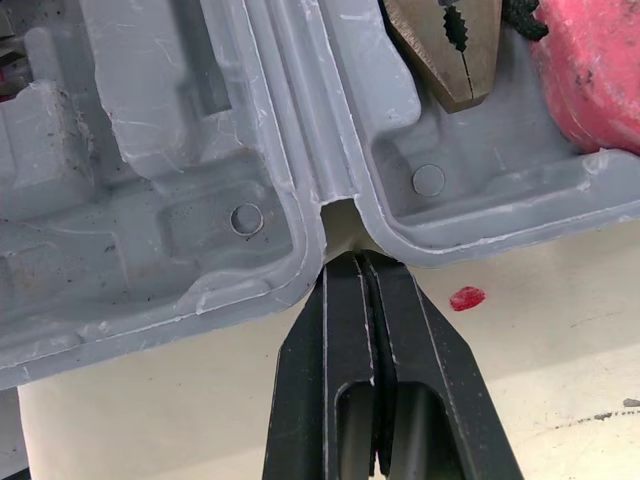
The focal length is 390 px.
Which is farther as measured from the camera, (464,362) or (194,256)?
(194,256)

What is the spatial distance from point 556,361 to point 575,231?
53 millimetres

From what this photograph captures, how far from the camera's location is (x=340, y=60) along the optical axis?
0.283ft

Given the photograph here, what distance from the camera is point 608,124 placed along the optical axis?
8.4 centimetres

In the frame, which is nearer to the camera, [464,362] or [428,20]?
[464,362]

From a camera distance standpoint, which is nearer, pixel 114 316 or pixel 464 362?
pixel 464 362

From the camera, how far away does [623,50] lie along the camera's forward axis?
0.081 m

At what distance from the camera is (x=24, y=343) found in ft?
0.289

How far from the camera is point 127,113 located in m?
0.095

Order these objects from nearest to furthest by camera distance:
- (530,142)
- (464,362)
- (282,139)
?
(464,362), (282,139), (530,142)

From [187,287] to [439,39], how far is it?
0.088 metres

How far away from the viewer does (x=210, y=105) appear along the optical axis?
0.340 feet

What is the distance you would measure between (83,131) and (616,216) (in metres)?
0.130

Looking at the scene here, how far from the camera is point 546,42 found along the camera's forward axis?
0.091 m

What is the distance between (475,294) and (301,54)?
7.8 cm

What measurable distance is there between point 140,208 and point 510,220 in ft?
0.301

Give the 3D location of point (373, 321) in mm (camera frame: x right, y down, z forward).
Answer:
(9, 14, 69)

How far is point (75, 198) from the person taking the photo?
0.107 meters

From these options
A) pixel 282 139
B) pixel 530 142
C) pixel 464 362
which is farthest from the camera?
pixel 530 142

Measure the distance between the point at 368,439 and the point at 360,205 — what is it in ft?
0.145

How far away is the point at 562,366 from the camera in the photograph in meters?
0.111

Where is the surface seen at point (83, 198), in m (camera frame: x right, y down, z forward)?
(-0.066, -0.012, 0.108)

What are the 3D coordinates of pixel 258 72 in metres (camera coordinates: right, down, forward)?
(-0.013, -0.037, 0.085)
